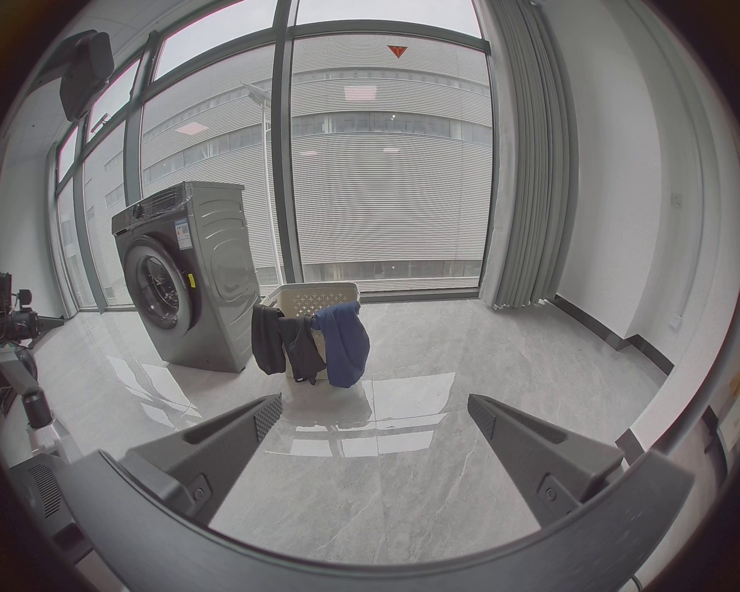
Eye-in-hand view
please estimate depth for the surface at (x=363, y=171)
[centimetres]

Approx. 117.5 cm.

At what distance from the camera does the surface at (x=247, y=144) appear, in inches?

Approx. 39.0 in.

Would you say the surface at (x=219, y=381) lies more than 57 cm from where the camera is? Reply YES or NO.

YES.

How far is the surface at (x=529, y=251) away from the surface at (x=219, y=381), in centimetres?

Approx. 192.8 cm.

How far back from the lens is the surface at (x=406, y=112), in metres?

Approx. 1.013 m.

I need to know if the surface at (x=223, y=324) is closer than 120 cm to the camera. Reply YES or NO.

YES.

